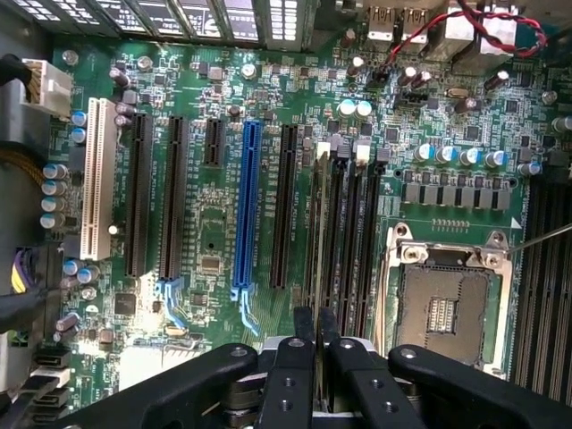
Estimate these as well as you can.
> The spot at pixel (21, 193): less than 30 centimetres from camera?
yes
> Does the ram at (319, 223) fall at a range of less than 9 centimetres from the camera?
no
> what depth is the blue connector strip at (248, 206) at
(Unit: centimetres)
19.0 centimetres
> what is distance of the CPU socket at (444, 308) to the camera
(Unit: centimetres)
20.2 centimetres
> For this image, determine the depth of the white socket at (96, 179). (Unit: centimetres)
18.3 centimetres
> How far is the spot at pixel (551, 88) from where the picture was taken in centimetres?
19.8 centimetres
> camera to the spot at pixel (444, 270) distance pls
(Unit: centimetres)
20.0 centimetres
